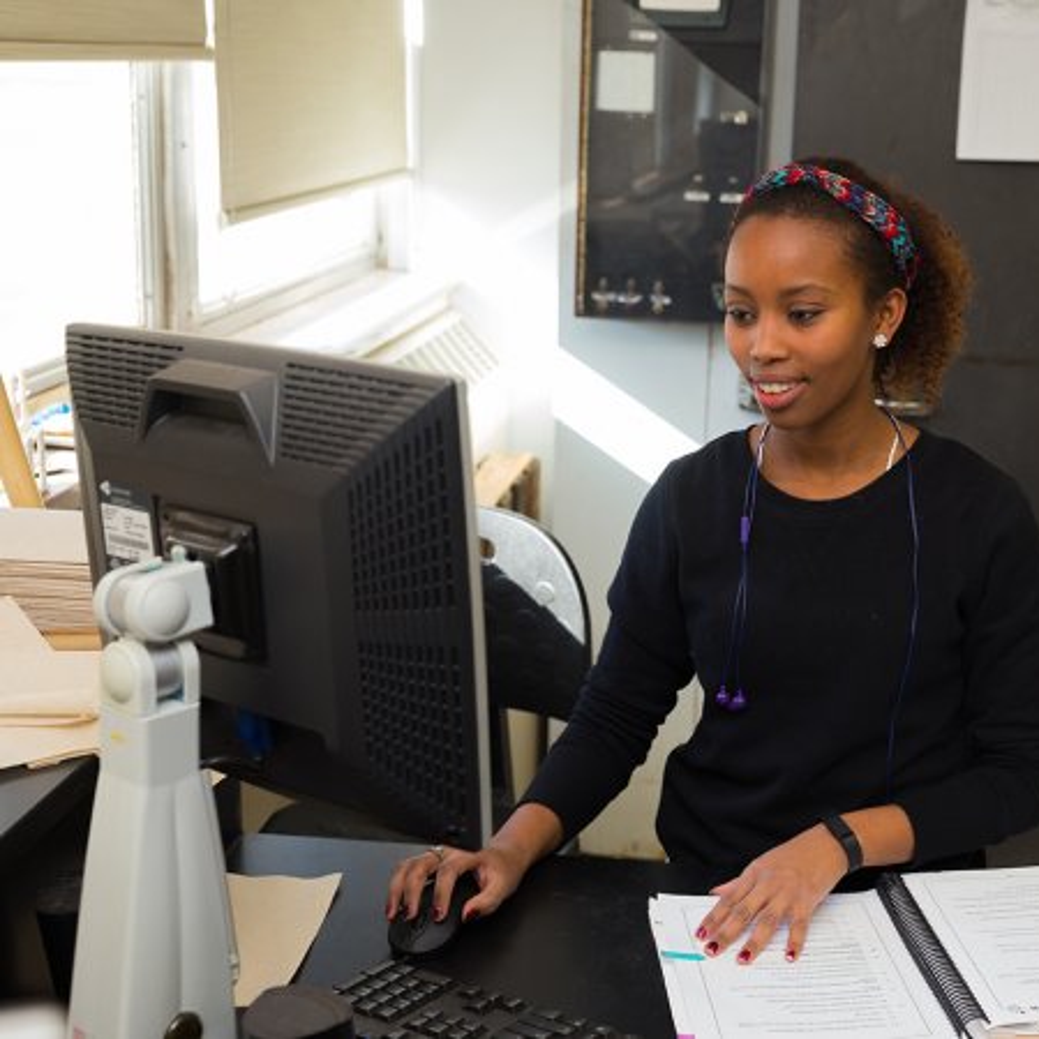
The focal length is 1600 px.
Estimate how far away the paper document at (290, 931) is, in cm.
132.2
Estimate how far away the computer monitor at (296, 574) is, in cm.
106.0
